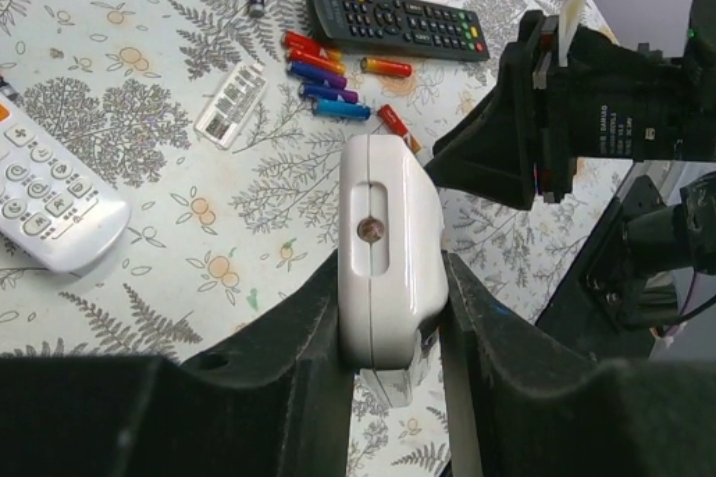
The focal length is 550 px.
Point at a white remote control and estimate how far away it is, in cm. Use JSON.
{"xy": [47, 185], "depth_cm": 24.7}
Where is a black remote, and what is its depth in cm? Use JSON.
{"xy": [394, 17], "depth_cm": 42.0}
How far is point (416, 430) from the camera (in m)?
0.355
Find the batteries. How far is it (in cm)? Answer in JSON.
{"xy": [327, 82], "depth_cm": 38.1}
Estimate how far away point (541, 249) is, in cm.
48.2
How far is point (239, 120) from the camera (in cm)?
34.1
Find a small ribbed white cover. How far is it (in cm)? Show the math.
Position in the image: (231, 106)
Edges: (217, 91), (249, 112)
Span in pixels = √((249 − 217)² + (112 − 91)²) = 38 px
Actual span ≈ 2.3 cm
Distance from the camera = focal length × actual span ÷ span in pixels = 550 × 2.3 ÷ 38 = 33.3 cm
